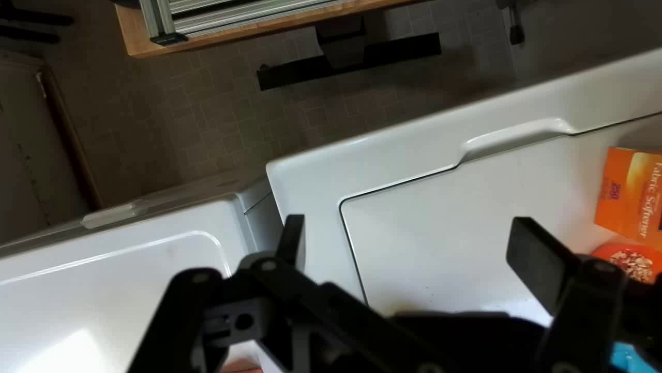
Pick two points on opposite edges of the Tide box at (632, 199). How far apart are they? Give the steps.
Physical size ≈ 10.3 cm
Opposite edges: (627, 237), (640, 152)
Apparent size = √((640 − 627)² + (237 − 152)²) = 86 px
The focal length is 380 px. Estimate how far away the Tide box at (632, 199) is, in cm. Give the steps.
Distance from the camera = focal length × physical size ÷ apparent size = 380 × 10.3 ÷ 86 = 45.5 cm
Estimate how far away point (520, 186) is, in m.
0.525
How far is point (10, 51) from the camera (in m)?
1.362
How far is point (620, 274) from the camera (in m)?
0.113
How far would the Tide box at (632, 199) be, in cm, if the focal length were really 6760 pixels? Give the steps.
Distance from the camera = focal length × physical size ÷ apparent size = 6760 × 10.3 ÷ 86 = 809.6 cm
